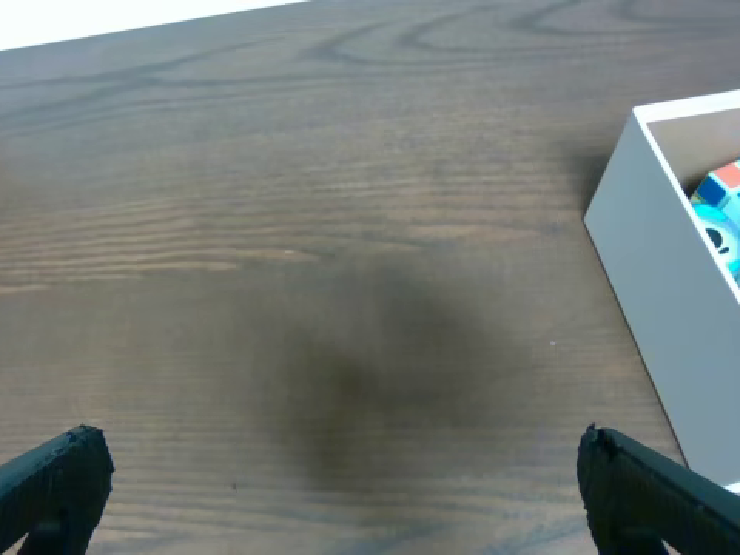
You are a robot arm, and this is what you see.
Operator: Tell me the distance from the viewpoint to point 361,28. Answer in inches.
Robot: 20 inches
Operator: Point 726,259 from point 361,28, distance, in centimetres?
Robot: 39 centimetres
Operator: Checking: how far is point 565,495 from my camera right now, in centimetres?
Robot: 28 centimetres
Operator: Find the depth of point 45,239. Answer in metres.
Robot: 0.40 metres
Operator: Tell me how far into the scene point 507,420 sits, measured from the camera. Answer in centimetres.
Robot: 30 centimetres
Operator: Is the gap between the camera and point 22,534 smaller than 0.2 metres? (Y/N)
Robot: Y
